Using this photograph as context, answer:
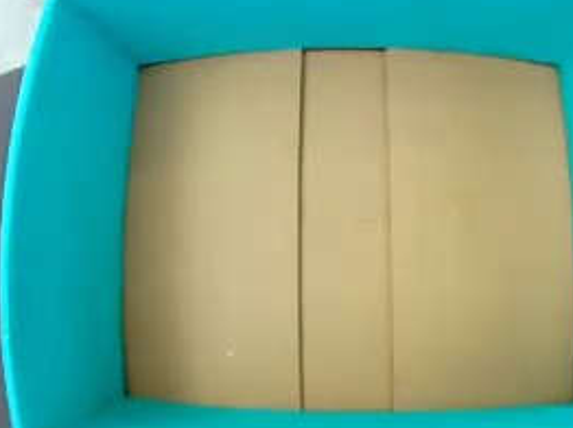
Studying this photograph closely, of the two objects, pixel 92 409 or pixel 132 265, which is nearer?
pixel 92 409

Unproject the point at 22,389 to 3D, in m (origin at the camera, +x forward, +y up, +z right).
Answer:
(0.222, -0.090, -0.156)

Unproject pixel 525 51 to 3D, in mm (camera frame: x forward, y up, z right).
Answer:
(320, 139, 182)

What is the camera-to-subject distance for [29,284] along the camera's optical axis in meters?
0.244

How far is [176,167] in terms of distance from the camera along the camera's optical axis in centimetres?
36.1

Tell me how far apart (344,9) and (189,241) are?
0.203 meters

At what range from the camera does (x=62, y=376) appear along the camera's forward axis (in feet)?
0.861

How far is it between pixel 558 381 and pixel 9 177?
1.297ft

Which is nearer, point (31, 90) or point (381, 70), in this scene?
point (31, 90)

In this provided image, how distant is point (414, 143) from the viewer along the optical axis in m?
0.334

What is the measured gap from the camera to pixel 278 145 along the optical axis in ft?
1.145

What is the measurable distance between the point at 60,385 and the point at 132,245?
0.131 meters

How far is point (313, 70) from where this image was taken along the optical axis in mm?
357

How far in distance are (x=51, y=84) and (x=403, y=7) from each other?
0.778ft

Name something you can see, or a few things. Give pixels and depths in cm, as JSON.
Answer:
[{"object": "empty shoebox", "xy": [71, 199], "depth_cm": 29.3}]

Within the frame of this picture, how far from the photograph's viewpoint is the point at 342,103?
1.143ft

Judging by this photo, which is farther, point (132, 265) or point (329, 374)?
point (132, 265)

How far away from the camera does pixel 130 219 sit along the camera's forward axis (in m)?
0.363
